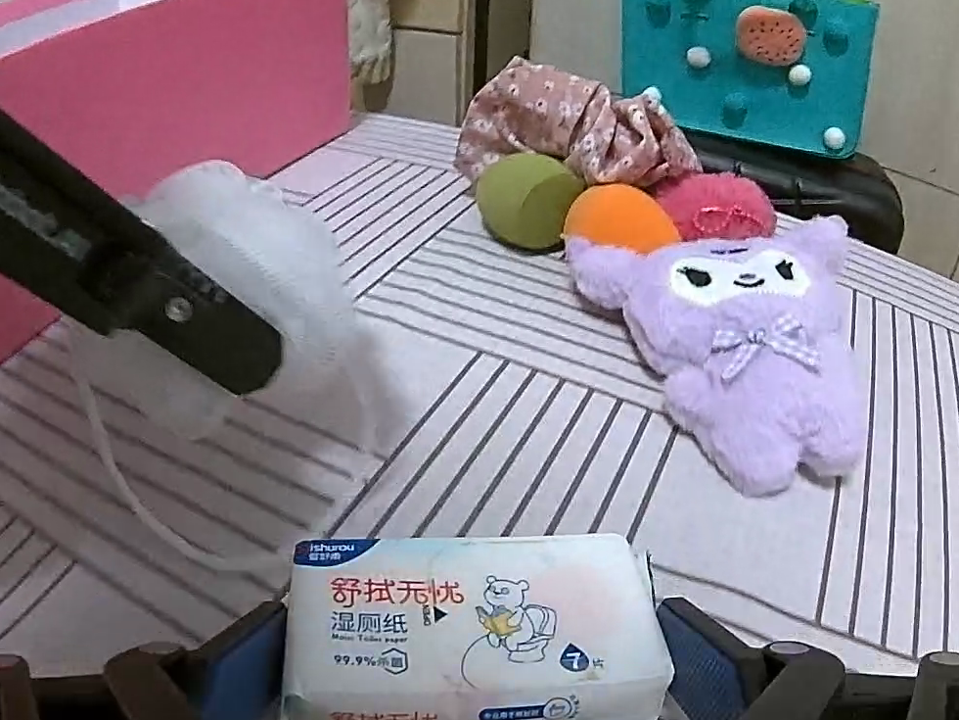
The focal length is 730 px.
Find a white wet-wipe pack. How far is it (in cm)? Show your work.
Location: (534, 635)
Endpoints: (285, 643), (661, 637)
Apparent size = √((661 - 285)² + (643 - 637)²) = 376 px
True size ≈ 7.4 cm
Depth = focal length · true size / apparent size = 730 · 7.4 / 376 = 14.4 cm
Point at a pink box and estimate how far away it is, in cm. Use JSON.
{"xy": [149, 69], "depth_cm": 24.4}
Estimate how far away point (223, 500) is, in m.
0.189
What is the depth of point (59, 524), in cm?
17.9
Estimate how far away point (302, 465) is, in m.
0.200
